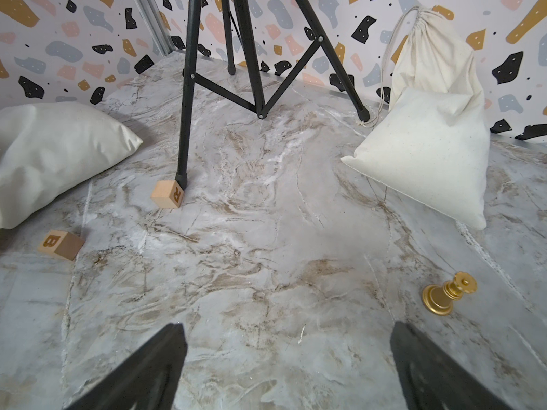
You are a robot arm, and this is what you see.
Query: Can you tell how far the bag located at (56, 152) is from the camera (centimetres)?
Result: It's 37.3 cm away.
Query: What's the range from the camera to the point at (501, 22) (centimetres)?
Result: Depth: 29.3 cm.
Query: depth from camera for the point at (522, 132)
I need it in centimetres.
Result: Close to 35.7 cm.
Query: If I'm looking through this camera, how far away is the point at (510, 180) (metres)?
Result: It's 0.311 m away.
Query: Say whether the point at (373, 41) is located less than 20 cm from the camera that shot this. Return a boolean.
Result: false
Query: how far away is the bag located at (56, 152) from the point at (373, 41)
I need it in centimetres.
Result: That's roughly 54.5 cm.
